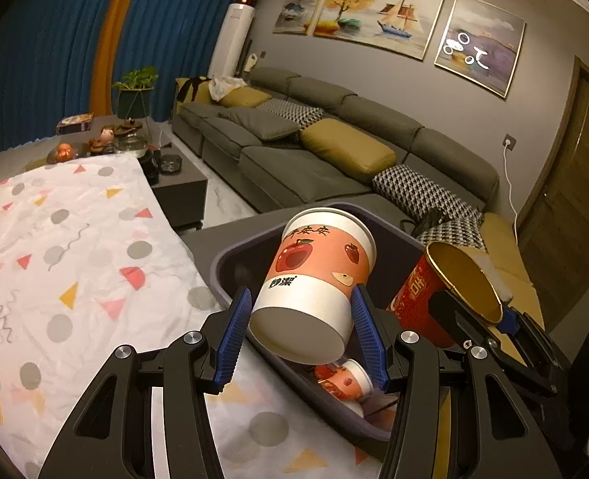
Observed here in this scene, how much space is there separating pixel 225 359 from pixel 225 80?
8.794 ft

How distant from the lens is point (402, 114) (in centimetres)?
147.2

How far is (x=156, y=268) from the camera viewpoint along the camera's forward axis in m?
0.23

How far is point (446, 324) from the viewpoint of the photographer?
10.9 cm

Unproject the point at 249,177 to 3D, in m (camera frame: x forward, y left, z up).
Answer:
(1.362, 0.261, 0.355)

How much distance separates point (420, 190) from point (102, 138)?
160.1 centimetres

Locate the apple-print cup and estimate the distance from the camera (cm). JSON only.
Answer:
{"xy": [317, 280], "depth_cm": 11.6}

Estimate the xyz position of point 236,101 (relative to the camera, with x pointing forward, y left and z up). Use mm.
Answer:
(1952, 542, 1254)

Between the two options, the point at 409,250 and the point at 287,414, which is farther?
the point at 409,250

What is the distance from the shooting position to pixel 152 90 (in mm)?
867

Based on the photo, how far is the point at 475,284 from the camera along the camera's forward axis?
0.15 metres

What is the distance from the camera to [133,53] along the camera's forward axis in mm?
1652

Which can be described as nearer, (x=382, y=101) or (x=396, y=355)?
(x=396, y=355)

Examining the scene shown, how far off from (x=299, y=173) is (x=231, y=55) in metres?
2.27

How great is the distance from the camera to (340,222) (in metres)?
0.15

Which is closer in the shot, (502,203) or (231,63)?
(502,203)

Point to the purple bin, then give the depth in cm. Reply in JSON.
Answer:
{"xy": [240, 256], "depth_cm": 23.1}

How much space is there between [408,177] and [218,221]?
1.10 meters

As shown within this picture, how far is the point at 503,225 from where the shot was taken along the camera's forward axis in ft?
3.47
